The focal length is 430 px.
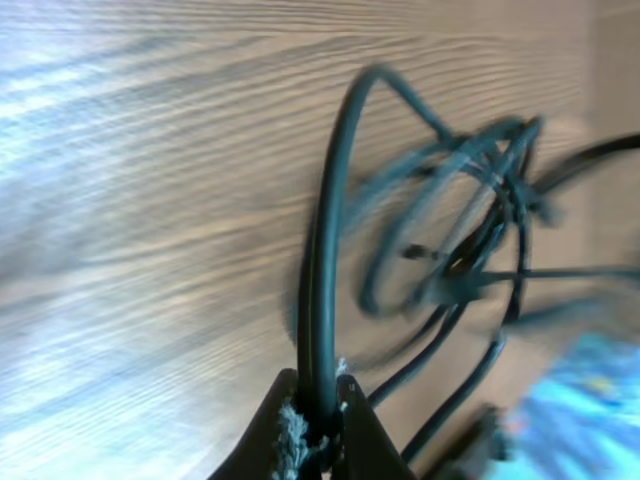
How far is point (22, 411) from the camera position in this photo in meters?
0.239

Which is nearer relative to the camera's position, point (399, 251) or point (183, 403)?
point (183, 403)

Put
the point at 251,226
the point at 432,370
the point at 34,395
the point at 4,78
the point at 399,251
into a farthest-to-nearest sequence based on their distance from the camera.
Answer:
the point at 432,370
the point at 399,251
the point at 251,226
the point at 34,395
the point at 4,78

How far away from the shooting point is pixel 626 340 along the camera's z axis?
0.850 metres

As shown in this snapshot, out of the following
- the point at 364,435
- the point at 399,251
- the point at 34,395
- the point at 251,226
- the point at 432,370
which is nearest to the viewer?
the point at 364,435

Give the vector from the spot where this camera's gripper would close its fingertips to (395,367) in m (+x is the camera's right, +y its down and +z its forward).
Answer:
(0.080, 0.102, 0.366)

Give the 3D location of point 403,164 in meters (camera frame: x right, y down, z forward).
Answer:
(0.081, -0.073, 0.419)

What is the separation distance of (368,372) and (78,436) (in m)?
0.260

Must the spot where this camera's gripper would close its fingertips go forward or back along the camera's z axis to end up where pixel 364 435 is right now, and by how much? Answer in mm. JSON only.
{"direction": "back", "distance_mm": 30}

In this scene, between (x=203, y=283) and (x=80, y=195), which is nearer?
(x=80, y=195)

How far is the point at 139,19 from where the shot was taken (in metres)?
0.258

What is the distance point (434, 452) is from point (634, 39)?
723 millimetres

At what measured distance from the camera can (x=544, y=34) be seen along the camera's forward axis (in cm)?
61.6

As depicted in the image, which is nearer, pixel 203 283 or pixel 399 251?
pixel 203 283

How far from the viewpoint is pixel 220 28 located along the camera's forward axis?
0.957 feet

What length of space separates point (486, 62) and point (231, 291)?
416 mm

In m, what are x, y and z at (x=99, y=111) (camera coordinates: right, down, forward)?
(-0.126, -0.074, 0.249)

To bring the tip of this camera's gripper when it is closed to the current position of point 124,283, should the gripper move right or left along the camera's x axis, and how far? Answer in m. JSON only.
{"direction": "left", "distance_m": 0.121}

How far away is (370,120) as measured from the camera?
0.391 meters

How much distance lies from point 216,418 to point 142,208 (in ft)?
0.538

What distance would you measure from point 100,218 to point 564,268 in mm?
759

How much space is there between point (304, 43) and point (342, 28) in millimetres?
45

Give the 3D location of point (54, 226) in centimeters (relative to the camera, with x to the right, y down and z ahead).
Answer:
(-14.7, -0.8, 24.0)

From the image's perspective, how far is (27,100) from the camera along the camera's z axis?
22.6 centimetres

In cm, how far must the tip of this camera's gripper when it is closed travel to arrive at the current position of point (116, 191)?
21.4

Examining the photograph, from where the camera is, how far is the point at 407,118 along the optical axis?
427 millimetres

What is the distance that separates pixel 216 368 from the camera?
0.318 metres
